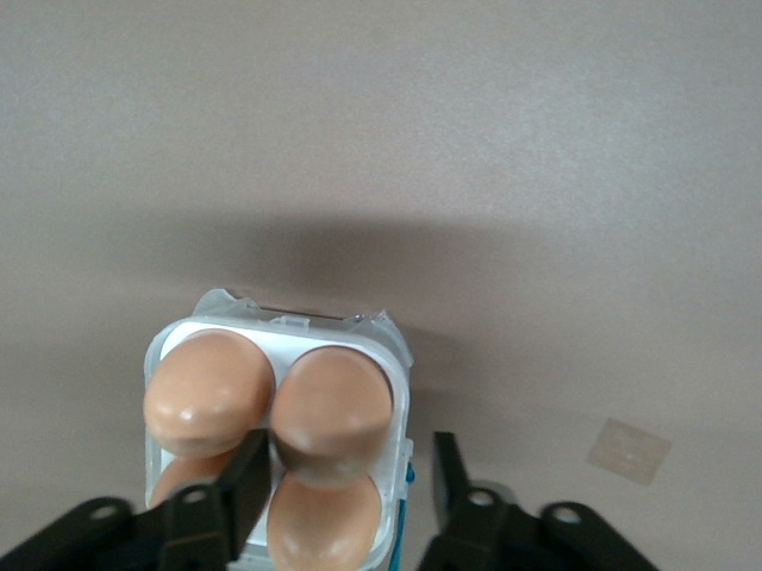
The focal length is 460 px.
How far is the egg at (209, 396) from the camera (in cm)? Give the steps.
Actual size ≈ 3.7 cm
Edge pixels: (171, 351), (243, 437)
Size in pixels = √((243 − 171)² + (437 − 351)²) = 112 px
Depth = focal length × actual size ÷ size in pixels = 460 × 3.7 ÷ 112 = 15.2 cm
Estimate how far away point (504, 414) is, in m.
0.200
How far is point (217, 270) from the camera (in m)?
0.201
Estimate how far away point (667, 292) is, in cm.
18.4
